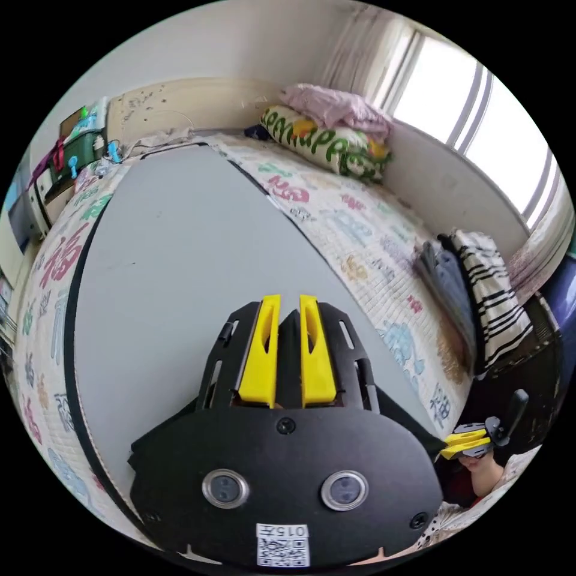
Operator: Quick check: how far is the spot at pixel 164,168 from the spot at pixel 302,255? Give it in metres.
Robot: 0.726 m
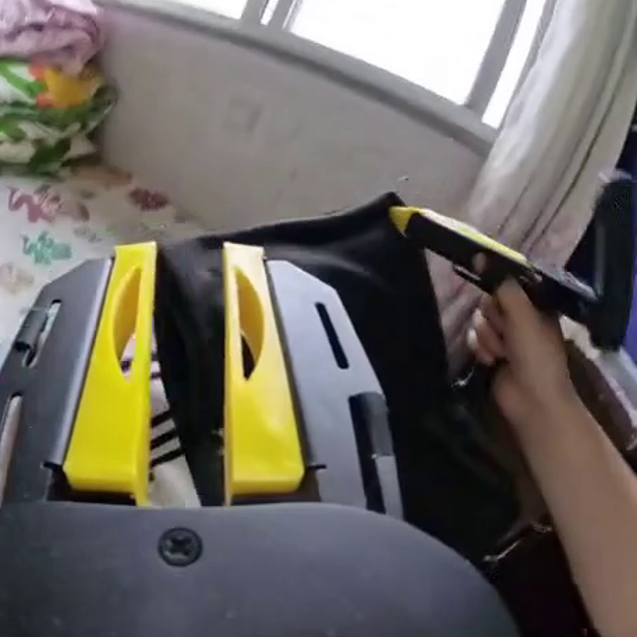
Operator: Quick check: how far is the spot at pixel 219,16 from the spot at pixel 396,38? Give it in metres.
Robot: 0.560 m
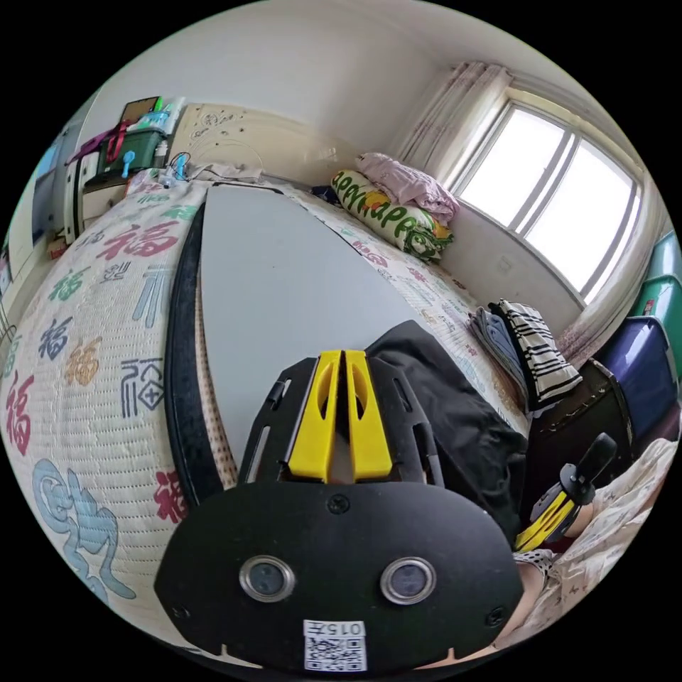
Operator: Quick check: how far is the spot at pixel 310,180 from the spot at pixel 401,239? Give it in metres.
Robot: 1.225 m
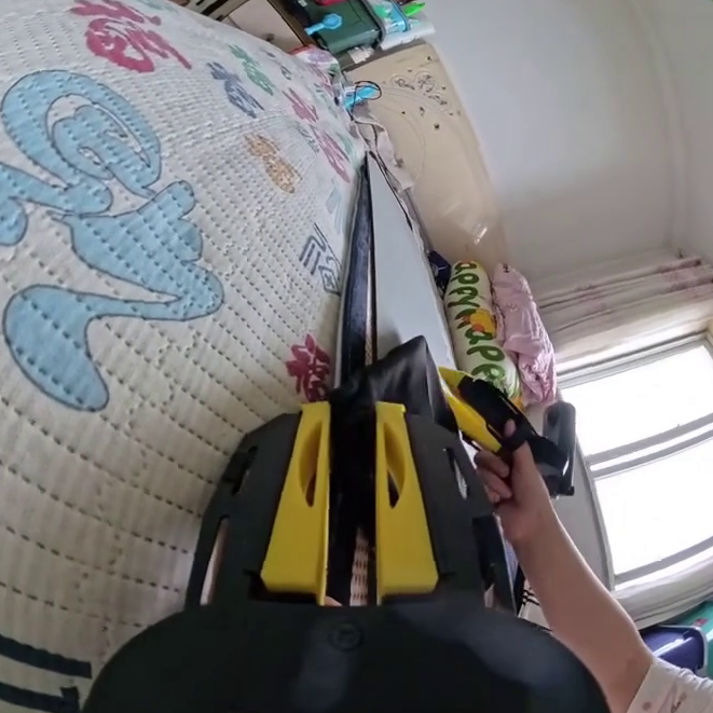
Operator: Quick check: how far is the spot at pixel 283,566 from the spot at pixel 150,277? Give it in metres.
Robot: 0.121 m
